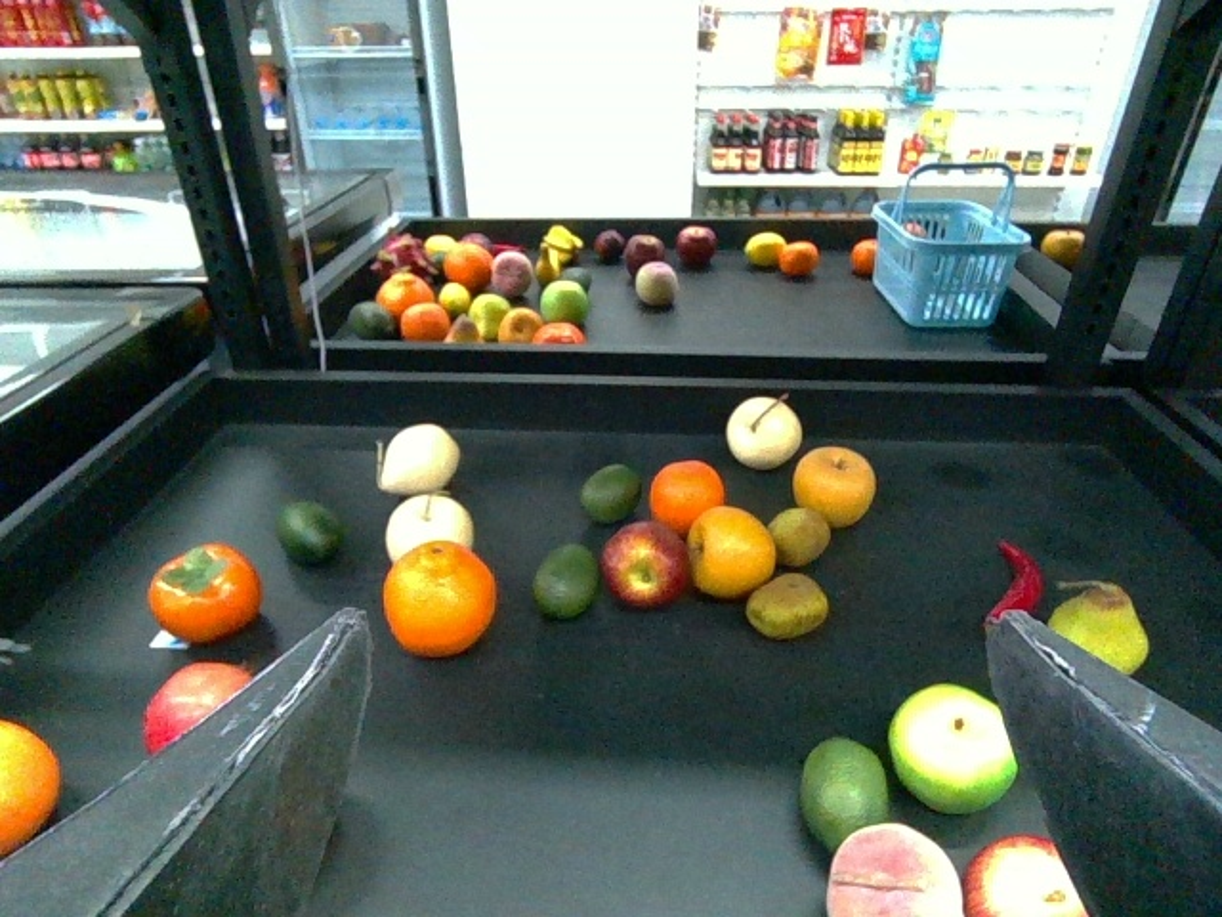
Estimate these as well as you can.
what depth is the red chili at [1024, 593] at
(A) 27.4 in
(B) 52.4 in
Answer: A
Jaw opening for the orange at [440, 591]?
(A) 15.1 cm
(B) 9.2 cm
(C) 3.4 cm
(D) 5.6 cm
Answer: B
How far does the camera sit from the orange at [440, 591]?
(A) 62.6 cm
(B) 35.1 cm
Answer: A
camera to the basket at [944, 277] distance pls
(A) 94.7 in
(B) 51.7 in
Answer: B
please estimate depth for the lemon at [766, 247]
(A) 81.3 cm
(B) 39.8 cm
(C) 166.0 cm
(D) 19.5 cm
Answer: C
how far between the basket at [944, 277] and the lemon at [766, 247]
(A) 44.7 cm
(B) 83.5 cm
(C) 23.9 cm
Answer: A
